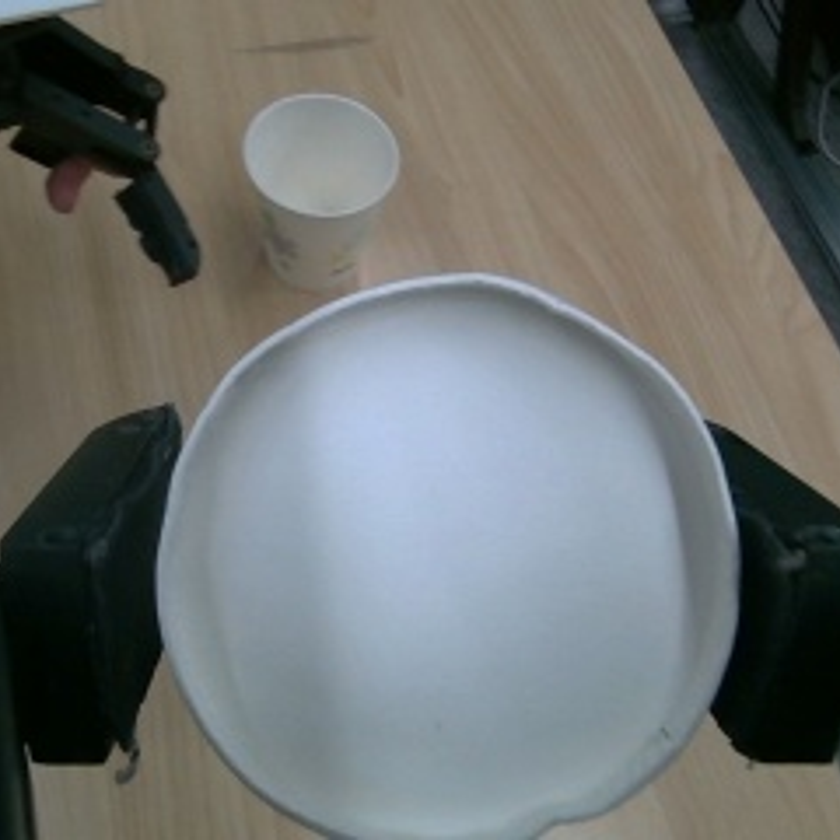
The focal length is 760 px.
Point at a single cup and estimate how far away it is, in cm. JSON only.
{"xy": [320, 190], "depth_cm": 40.4}
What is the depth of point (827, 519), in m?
0.073
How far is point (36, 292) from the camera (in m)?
0.404
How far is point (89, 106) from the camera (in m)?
0.256
